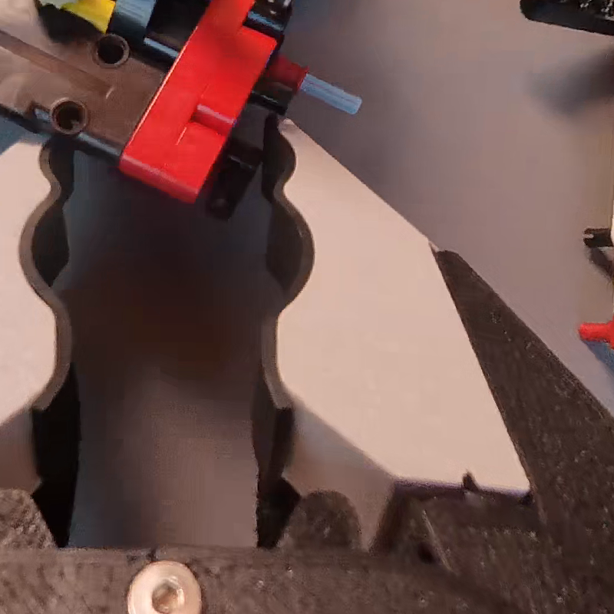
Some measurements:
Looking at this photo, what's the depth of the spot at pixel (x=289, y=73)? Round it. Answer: 13cm
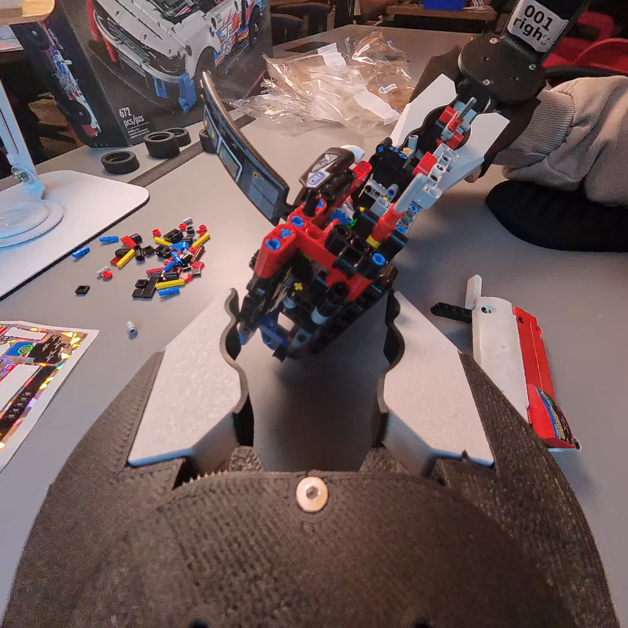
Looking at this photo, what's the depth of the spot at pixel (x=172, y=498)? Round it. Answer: 5cm
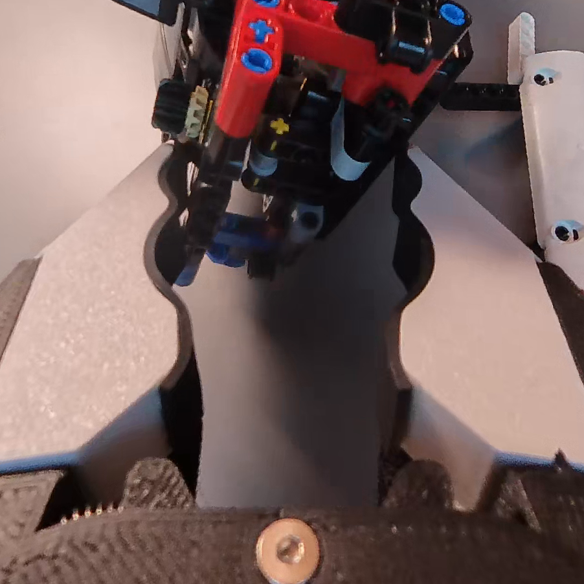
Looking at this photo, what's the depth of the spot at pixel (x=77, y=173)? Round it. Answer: 21cm
